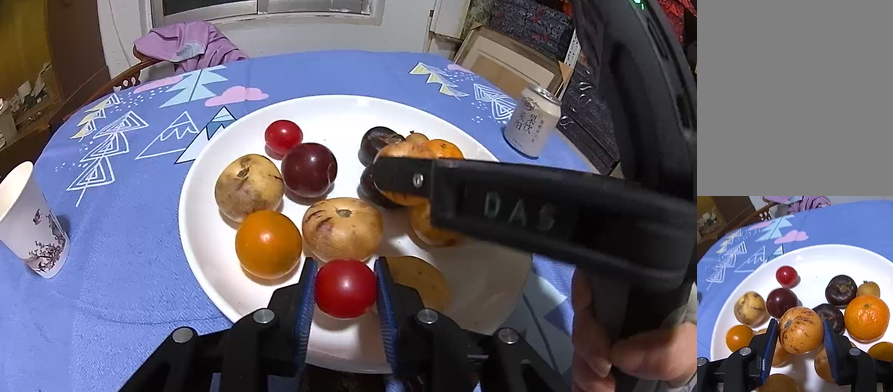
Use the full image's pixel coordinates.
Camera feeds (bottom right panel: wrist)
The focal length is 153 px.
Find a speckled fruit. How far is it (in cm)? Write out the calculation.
Pixel: (801, 330)
Endpoints: (779, 330), (823, 330)
Size in the image = 823 − 779 = 44 px
Real size ≈ 3.2 cm
Distance from the camera = focal length × real size ÷ size in the image = 153 × 3.2 ÷ 44 = 11.1 cm
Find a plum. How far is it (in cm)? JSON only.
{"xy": [782, 302], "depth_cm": 17.5}
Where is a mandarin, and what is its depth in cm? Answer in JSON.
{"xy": [866, 318], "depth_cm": 12.5}
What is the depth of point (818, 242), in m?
0.311
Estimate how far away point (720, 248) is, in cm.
47.6
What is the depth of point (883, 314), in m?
0.123
